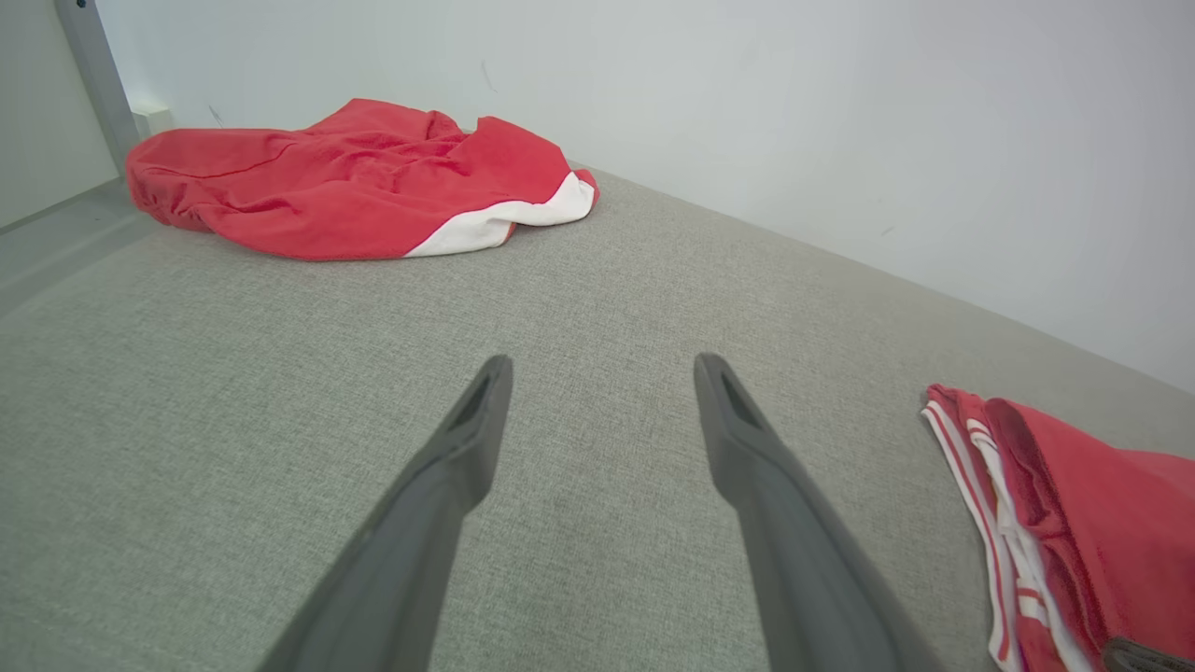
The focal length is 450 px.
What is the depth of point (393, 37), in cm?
59.7
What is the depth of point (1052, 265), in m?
0.597
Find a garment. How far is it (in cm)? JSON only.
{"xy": [379, 150], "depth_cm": 33.7}
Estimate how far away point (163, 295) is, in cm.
23.1
